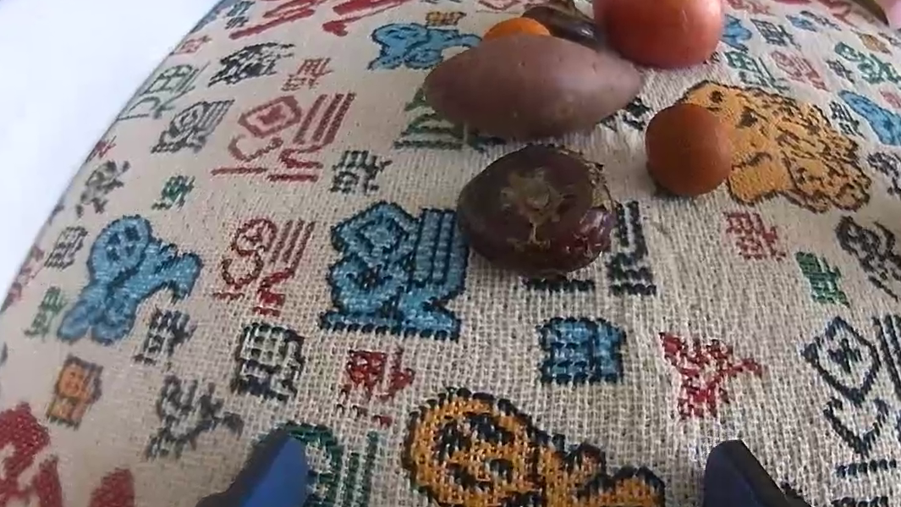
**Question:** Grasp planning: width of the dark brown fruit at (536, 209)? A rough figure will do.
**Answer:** The physical width of the dark brown fruit at (536, 209) comes out to 0.04 meters.

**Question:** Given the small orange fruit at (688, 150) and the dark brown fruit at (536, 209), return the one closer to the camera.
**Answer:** From the camera's viewpoint, the closer of the small orange fruit at (688, 150) and the dark brown fruit at (536, 209) is the dark brown fruit.

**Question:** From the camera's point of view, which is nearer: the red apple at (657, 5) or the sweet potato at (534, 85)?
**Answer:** In this photo, of the red apple at (657, 5) and the sweet potato at (534, 85), the one closer to the camera is the sweet potato.

